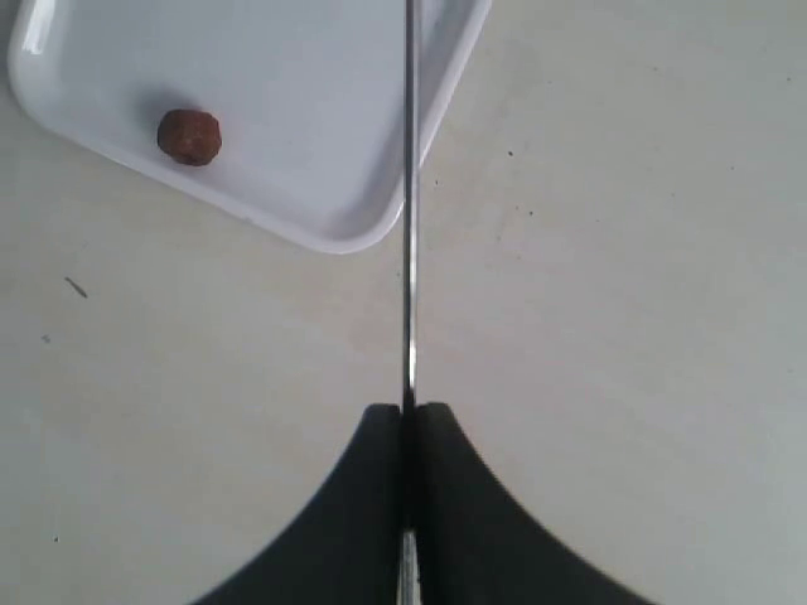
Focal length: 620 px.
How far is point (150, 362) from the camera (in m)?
0.305
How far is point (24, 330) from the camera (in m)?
0.311
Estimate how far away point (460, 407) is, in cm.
28.7
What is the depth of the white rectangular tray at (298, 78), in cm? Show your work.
Actual span ≈ 16.4 cm
Opposite edges: (44, 126), (401, 126)
Span in the image = 401 − 44 = 357 px
Depth = focal length × actual span ÷ span in the image = 620 × 16.4 ÷ 357 = 28.5 cm
